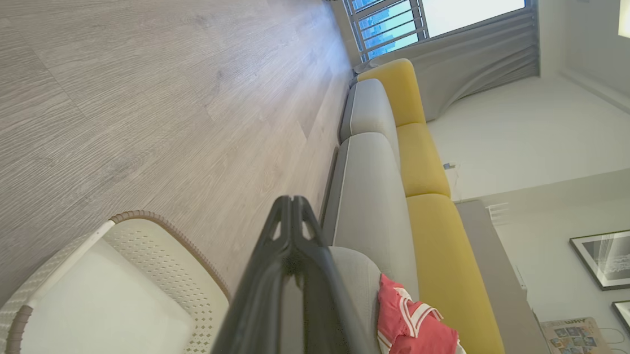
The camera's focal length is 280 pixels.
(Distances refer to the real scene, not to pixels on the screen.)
point 425,58 to point 498,56 straight line ... 0.85 meters.
point 23,248 to point 250,153 straight line ... 0.64 meters.
point 538,113 to point 373,145 straight line ... 2.34 meters.
point 151,30 distance to camera ... 0.63 meters.
viewer distance to point 250,153 ... 0.93 meters.
camera range to point 373,145 ... 1.74 meters.
point 23,248 depth from viewpoint ... 0.34 meters.
distant one of point 538,113, point 498,56 ... Point 498,56.
